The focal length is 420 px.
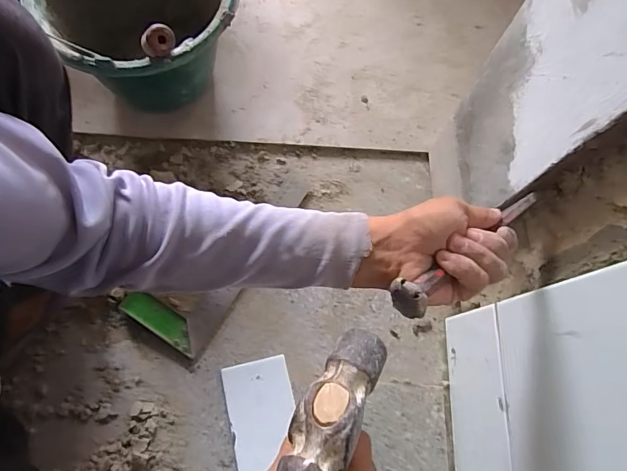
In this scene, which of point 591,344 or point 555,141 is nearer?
point 555,141

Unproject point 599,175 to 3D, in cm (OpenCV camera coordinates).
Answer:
(22.5, -4.9, 35.5)

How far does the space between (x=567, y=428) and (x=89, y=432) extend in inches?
22.24

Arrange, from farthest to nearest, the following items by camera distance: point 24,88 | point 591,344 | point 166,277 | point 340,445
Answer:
point 591,344 → point 166,277 → point 24,88 → point 340,445

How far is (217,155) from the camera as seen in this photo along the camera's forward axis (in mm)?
652

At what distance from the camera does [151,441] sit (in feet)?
1.739

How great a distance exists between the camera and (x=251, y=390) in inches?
21.89

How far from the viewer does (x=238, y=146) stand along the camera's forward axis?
0.655 meters

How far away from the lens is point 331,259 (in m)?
0.326

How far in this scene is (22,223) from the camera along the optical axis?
0.237 metres

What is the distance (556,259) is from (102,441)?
0.554 m

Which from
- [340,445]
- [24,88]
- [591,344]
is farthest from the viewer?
[591,344]

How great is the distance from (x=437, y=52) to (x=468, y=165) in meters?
0.304

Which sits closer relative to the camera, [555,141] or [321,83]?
[555,141]

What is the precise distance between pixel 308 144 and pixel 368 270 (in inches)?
14.98

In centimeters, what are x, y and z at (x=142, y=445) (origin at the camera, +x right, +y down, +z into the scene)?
(-21.6, 26.3, 52.6)

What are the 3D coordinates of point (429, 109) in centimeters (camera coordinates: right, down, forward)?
(18.7, -20.7, 70.4)

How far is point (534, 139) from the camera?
399 mm

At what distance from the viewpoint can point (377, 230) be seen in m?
0.326

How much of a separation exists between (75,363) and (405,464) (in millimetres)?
444

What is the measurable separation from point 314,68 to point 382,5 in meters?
0.189

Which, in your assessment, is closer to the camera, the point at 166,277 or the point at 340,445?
the point at 340,445

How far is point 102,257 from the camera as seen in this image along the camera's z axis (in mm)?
315
